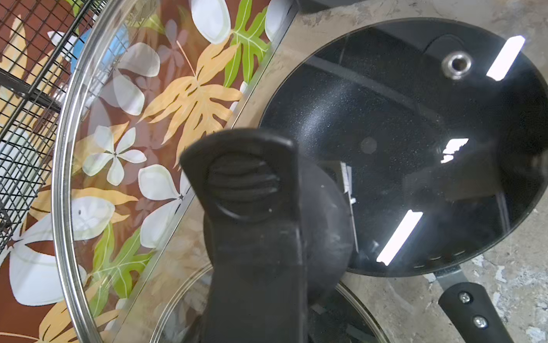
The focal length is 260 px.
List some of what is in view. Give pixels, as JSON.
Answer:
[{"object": "glass lid", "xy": [129, 124]}]

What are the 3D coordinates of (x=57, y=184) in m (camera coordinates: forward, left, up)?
(0.151, 0.136, -0.008)

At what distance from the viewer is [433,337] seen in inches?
11.61

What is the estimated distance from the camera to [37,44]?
293 millimetres

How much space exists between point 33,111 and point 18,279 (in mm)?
234

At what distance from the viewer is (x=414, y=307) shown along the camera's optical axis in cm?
31.2

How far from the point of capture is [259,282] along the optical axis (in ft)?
0.252

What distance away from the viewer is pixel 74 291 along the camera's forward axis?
150mm

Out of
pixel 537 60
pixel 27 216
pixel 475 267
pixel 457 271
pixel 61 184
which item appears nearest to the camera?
pixel 61 184

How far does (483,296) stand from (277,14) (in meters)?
0.595

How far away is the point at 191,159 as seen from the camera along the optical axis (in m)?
0.074

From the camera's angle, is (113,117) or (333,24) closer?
(113,117)

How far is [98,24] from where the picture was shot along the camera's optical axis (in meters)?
0.146

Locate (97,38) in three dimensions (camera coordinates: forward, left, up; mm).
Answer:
(148, 105, 73)

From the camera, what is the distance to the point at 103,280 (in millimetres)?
453

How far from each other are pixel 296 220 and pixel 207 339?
0.041 m

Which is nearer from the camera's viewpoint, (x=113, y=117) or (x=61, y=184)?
(x=61, y=184)

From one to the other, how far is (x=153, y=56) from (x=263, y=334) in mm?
448
